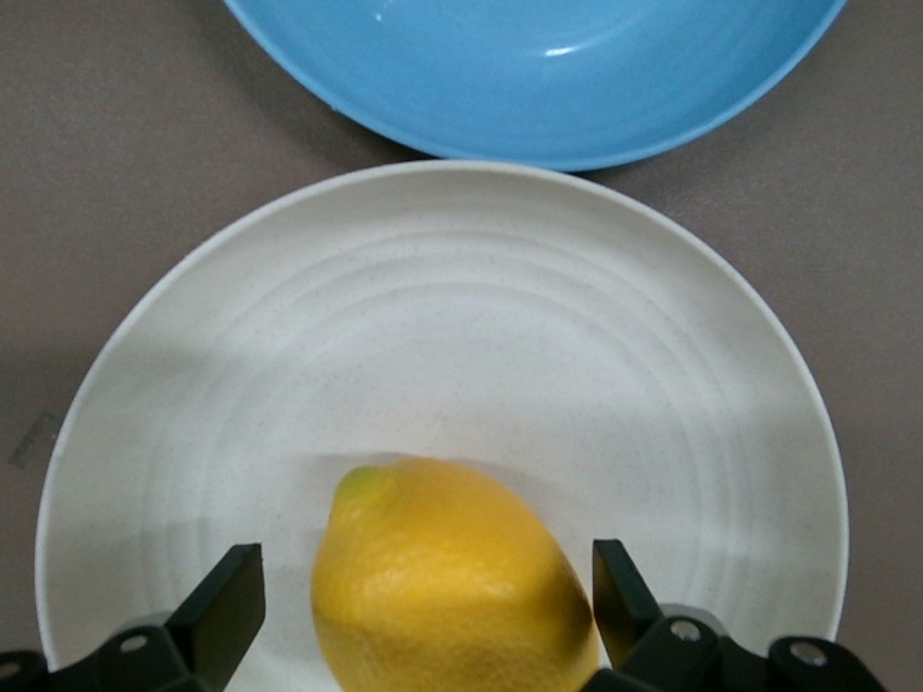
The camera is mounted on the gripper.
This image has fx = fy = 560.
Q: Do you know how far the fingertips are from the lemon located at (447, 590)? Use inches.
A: 1.6
